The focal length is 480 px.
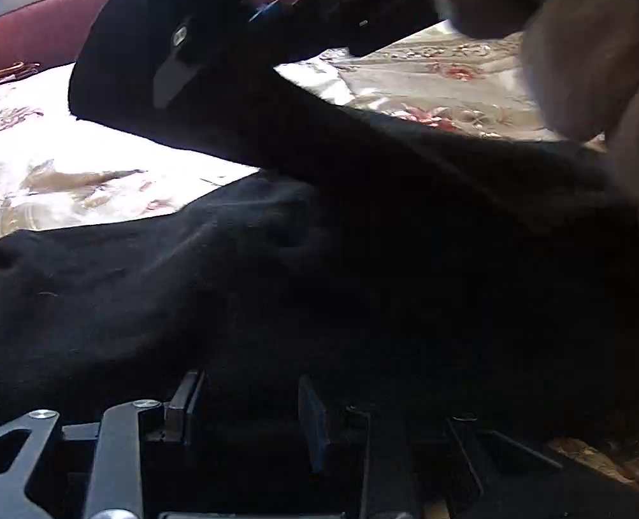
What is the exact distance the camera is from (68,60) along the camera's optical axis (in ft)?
5.77

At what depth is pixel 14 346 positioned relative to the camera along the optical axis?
17.6cm

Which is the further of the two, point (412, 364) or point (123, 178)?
point (123, 178)

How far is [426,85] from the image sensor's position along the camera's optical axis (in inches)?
23.95

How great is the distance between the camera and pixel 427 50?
0.78 metres

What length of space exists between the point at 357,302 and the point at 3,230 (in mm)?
308

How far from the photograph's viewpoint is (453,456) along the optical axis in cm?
8.5

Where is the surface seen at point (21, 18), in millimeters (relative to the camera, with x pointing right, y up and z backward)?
(-1300, 1121, -1641)

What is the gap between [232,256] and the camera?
0.20 meters

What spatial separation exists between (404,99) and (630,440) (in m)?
0.48

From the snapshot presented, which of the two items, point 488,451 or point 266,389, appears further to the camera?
point 266,389

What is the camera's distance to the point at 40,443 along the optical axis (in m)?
0.07

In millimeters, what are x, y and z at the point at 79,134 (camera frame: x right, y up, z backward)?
(-284, 154, -506)

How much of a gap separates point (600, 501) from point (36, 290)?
0.781 feet

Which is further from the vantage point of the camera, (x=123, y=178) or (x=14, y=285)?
(x=123, y=178)

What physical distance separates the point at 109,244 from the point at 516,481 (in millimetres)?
231

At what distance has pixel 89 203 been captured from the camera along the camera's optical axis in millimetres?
348

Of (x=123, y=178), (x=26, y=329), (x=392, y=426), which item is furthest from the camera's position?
(x=123, y=178)

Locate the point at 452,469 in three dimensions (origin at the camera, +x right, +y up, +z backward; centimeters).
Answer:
(2.7, -4.0, -8.4)

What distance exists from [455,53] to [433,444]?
81.0 cm

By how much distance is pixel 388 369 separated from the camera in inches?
6.51

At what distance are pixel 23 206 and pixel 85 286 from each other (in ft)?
0.69

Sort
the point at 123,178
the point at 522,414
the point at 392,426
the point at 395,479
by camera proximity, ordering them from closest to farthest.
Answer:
the point at 395,479, the point at 392,426, the point at 522,414, the point at 123,178
